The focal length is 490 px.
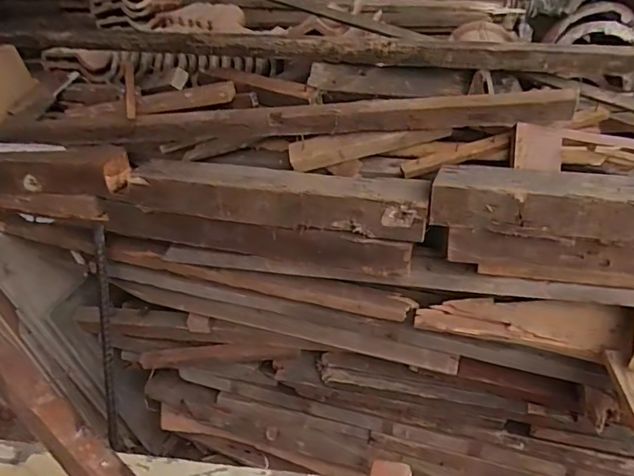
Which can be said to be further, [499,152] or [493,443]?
[493,443]

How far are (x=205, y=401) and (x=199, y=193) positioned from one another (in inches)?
27.46

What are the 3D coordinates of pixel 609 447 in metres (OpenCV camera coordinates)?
(0.680, 0.488, 1.143)

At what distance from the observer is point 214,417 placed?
55.17 inches

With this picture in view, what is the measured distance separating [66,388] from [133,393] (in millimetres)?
200

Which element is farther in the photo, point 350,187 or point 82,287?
point 82,287

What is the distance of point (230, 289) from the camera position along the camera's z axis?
1220mm

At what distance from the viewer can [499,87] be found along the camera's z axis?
3.643ft

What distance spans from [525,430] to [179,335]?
0.914 meters

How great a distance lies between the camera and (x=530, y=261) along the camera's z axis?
3.023ft

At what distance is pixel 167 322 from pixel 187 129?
53.0cm

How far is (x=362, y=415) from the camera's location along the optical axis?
129.1 centimetres

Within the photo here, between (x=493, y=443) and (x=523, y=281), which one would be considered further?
(x=493, y=443)

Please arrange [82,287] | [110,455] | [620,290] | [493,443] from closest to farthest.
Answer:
[110,455]
[620,290]
[493,443]
[82,287]

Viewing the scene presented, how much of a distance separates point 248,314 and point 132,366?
19.70 inches

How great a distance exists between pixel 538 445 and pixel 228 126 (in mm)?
1071

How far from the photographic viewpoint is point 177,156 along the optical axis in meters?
1.206

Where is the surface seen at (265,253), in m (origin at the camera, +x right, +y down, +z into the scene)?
(-0.112, 0.034, 1.079)

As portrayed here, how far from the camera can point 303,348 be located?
129.2 centimetres

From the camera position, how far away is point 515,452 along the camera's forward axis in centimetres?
121.7

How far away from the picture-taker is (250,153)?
1.201m

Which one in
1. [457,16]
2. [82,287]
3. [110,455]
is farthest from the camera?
[457,16]

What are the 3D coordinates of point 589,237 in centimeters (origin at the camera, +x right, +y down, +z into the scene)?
(46.4, -0.2, 83.6)
